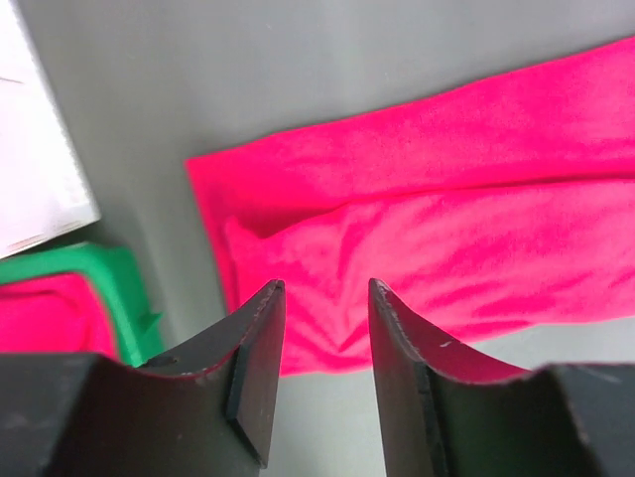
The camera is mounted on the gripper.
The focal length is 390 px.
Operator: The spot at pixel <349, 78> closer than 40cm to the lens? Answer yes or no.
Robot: yes
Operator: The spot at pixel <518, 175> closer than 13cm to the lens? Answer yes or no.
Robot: no
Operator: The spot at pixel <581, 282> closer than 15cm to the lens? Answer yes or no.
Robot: no
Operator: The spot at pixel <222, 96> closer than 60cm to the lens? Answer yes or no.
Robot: yes
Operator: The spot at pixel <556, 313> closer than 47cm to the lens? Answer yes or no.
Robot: yes
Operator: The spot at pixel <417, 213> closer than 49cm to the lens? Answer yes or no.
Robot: yes
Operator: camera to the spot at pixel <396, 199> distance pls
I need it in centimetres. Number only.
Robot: 25.3
